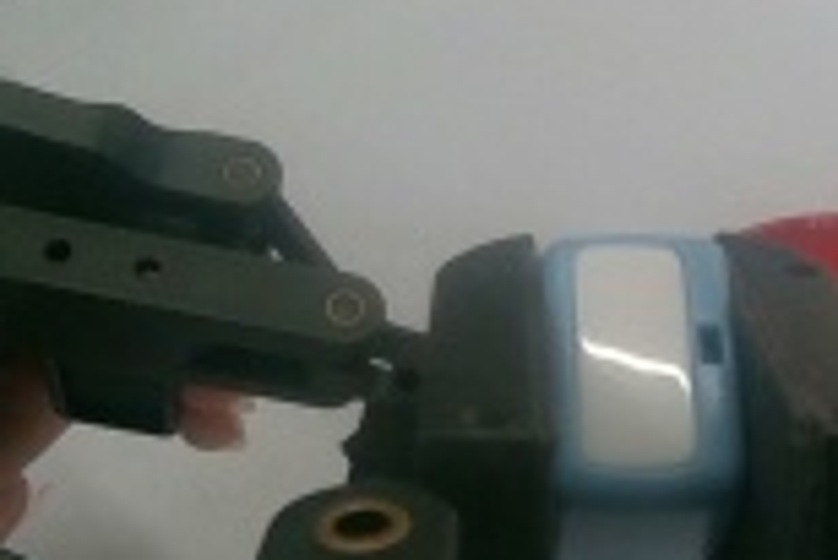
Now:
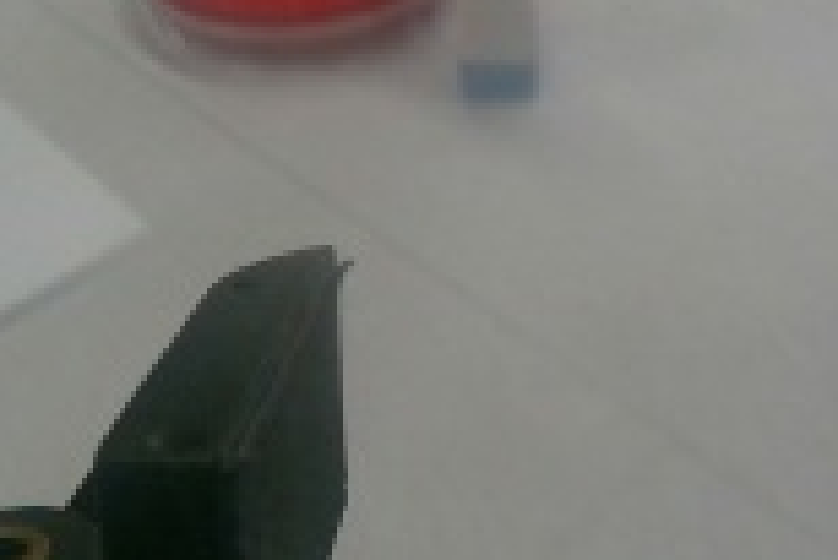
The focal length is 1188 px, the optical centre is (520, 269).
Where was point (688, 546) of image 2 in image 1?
out of view
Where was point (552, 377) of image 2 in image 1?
out of view
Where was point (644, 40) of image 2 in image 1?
out of view
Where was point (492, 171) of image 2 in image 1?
out of view
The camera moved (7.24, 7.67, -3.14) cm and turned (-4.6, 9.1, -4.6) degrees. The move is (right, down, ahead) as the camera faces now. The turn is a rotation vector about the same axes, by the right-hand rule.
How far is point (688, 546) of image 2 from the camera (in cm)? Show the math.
In image 1: out of view, so can't triangulate
Estimated depth ~ 17.3 cm
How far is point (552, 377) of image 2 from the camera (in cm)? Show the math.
In image 1: out of view, so can't triangulate
Estimated depth ~ 19.5 cm
